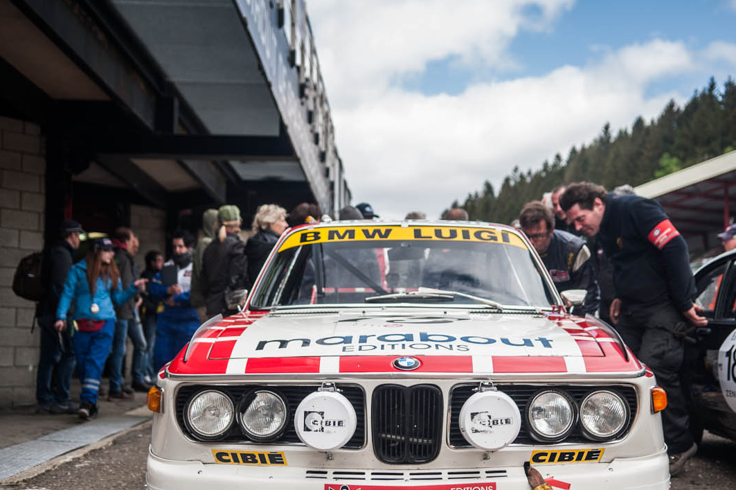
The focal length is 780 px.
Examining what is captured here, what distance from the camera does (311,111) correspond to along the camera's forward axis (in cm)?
1276

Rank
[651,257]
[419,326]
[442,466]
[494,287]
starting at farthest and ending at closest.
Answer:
[651,257] > [494,287] > [419,326] > [442,466]

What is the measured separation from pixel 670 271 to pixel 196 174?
9721 mm

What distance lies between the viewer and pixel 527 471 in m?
2.64

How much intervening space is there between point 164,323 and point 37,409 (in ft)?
4.60

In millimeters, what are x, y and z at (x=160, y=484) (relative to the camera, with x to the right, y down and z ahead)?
(-732, 849, 2769)

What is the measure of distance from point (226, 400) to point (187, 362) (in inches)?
9.0

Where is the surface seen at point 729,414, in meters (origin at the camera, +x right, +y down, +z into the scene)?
(2.06, 0.96, 4.31)

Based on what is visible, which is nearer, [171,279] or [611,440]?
[611,440]

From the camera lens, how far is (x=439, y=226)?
13.8 ft

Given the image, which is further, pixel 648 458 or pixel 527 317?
pixel 527 317

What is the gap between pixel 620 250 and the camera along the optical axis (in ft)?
15.8

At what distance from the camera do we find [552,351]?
283 centimetres

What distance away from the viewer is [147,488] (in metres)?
2.84

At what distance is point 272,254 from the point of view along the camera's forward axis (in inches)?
171

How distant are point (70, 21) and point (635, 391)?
5.69m

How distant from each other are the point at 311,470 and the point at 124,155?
24.1 feet

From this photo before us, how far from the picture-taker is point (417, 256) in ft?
13.3

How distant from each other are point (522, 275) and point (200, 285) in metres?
3.91

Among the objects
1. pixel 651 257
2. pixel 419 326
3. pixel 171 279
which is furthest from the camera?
pixel 171 279

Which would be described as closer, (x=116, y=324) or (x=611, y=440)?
(x=611, y=440)

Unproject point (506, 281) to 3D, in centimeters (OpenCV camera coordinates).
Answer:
(70, 18, 392)

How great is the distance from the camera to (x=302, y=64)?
11287mm
